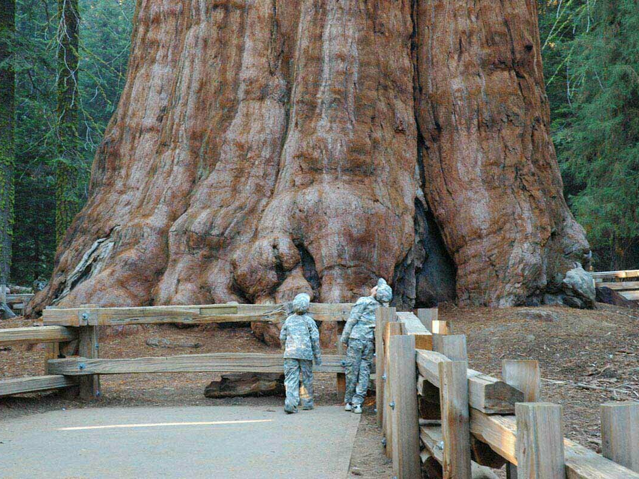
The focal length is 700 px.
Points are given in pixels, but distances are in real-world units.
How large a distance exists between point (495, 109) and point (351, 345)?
8.60 m

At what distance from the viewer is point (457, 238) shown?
1530 centimetres

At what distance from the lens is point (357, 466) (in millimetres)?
5966

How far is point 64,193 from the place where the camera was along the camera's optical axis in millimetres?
20922

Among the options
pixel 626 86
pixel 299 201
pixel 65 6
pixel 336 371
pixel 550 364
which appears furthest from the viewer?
pixel 626 86

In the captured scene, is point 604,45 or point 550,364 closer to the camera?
point 550,364

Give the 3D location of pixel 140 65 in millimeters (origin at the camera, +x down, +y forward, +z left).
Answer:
(-3956, 16049, 4064)

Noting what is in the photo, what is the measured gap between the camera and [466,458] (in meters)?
3.50

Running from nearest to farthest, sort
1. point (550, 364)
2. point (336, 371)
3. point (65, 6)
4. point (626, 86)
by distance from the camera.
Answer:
1. point (336, 371)
2. point (550, 364)
3. point (65, 6)
4. point (626, 86)

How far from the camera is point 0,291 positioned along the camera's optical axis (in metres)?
21.3

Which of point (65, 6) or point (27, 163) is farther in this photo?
point (27, 163)

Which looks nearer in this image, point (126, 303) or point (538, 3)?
point (126, 303)

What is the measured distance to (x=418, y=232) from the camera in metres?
15.2

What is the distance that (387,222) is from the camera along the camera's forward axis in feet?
44.4

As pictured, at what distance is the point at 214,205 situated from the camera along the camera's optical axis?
46.1 ft

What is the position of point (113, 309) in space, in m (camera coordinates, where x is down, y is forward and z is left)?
(0.96, 9.66, 2.82)

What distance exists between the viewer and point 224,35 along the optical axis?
1521 centimetres

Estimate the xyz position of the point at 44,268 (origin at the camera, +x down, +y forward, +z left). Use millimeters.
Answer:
(1401, 34266, 13338)

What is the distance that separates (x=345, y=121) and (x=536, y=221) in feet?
15.5

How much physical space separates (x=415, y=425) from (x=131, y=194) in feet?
37.2

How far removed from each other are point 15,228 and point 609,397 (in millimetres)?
30807

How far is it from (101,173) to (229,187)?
3483 mm

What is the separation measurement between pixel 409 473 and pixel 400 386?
0.60 metres
